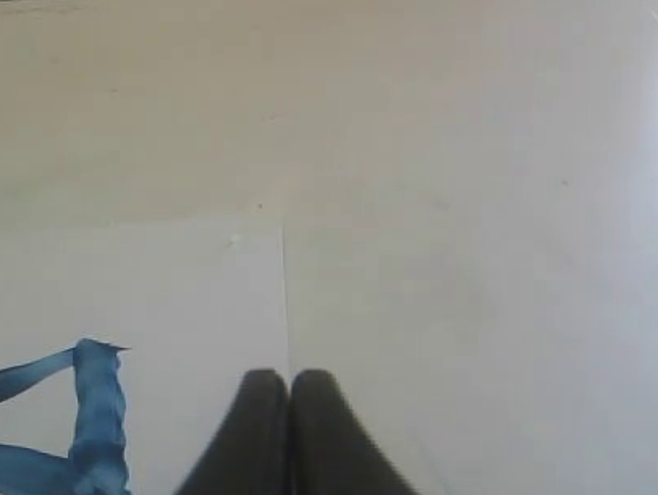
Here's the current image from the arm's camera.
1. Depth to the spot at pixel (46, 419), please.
0.323 m.
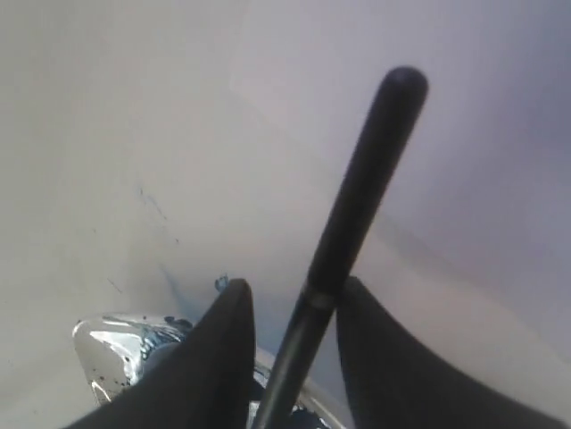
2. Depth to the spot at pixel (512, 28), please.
0.108 m.
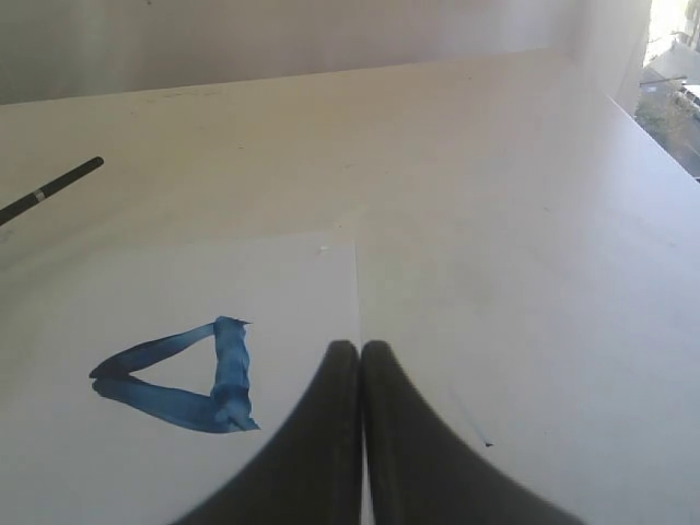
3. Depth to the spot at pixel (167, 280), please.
0.400 m.
